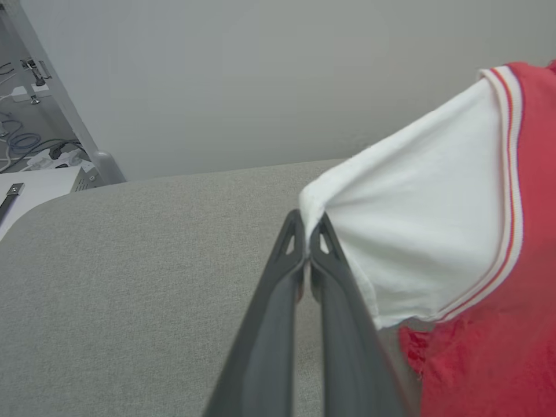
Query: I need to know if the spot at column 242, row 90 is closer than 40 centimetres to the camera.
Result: nope
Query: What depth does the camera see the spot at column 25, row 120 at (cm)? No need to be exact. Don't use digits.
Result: one hundred nineteen centimetres
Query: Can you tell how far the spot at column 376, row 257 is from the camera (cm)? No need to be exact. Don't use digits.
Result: thirteen centimetres
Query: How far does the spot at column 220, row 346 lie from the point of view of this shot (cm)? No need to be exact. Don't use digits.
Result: twenty-eight centimetres
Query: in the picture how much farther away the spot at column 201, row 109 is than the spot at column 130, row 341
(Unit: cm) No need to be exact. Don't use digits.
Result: thirty-two centimetres
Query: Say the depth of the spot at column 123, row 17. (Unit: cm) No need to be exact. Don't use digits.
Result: forty-seven centimetres
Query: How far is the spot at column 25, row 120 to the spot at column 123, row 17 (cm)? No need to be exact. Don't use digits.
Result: one hundred eight centimetres
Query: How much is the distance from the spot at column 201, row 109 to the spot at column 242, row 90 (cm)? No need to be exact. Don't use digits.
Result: ten centimetres
